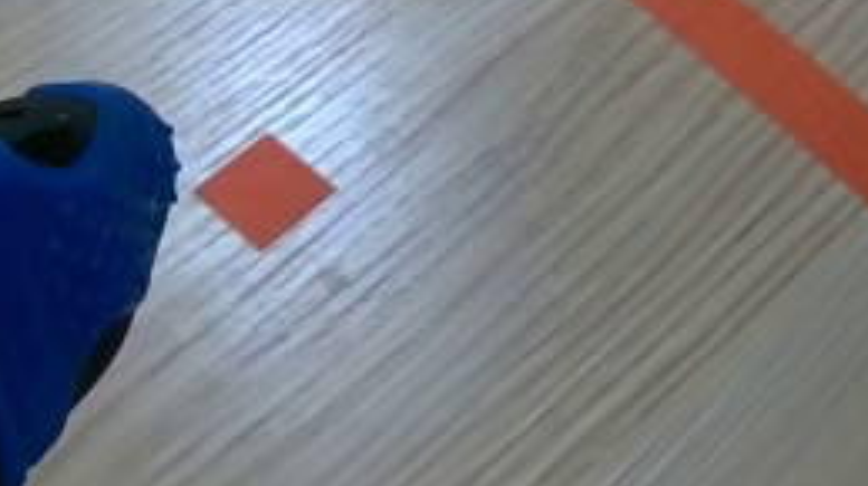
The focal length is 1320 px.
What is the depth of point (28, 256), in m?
0.092
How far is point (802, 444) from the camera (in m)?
0.248
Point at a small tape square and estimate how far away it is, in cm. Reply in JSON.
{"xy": [269, 192], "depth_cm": 26.2}
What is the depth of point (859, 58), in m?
0.299
